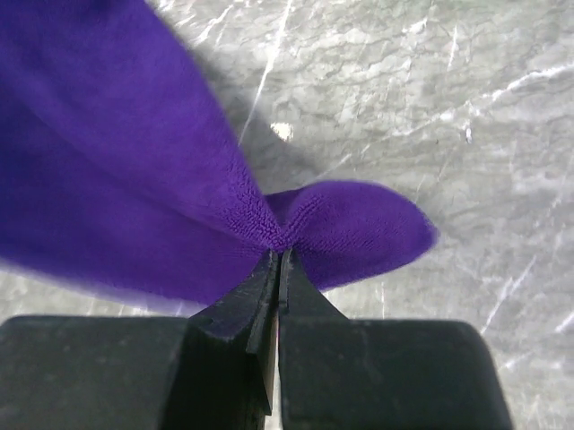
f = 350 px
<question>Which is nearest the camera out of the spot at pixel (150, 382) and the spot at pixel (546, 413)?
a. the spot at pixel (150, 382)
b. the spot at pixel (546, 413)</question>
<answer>a.</answer>
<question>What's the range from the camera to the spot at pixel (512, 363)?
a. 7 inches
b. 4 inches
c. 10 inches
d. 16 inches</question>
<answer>c.</answer>
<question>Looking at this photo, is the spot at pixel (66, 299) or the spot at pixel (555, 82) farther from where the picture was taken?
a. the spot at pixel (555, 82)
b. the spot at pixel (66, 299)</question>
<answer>b.</answer>
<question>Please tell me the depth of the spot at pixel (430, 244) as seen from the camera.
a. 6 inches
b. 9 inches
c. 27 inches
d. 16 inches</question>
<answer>b.</answer>
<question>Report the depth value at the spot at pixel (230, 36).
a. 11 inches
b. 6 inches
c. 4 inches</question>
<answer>a.</answer>
